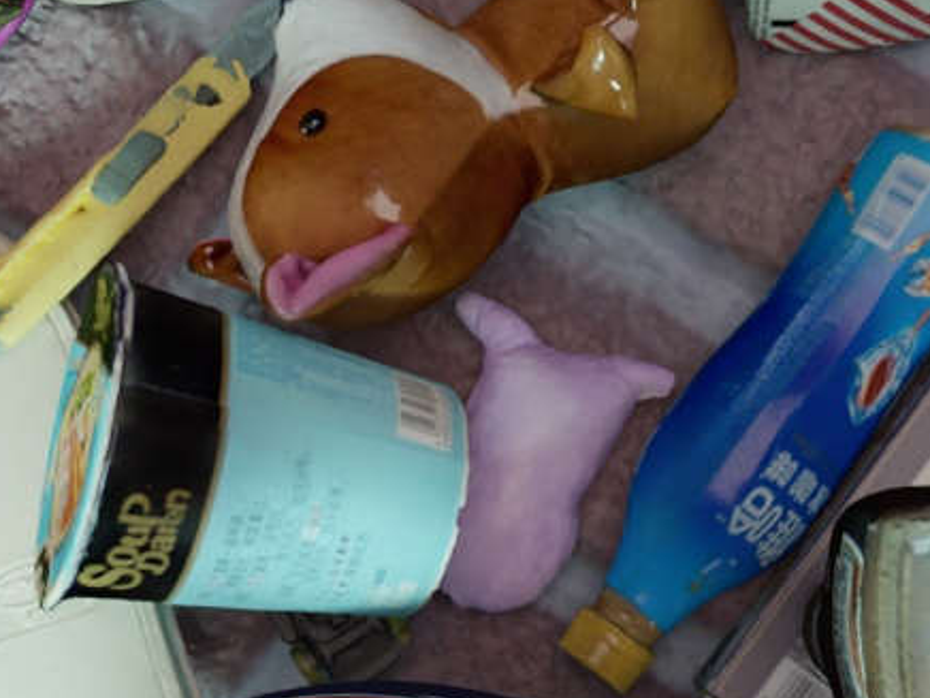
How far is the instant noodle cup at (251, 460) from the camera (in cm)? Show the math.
Opposite edges: (53, 439), (468, 439)
Actual size ≈ 13.3 cm
Size in pixels = 468 - 53 = 415 px
Focal length ≈ 1960 px
Depth = focal length × actual size / size in pixels = 1960 × 13.3 / 415 = 62.8 cm
